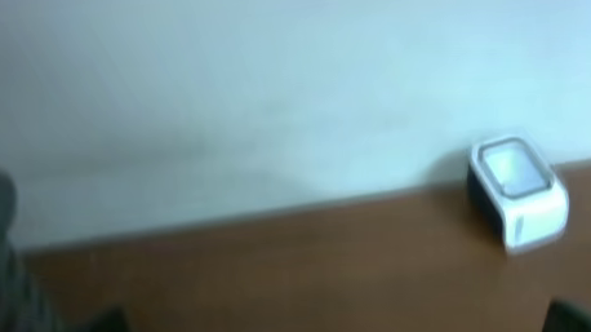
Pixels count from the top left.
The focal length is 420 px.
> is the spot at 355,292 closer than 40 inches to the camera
yes
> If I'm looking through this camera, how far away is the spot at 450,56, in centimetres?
Roughly 50.7 centimetres from the viewpoint.
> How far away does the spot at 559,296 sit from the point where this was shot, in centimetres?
Depth: 43.5 centimetres.
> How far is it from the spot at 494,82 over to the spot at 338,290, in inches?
Estimated: 13.2 inches.
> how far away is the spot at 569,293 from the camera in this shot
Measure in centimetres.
Approximately 43.5 centimetres.
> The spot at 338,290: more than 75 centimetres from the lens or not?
no
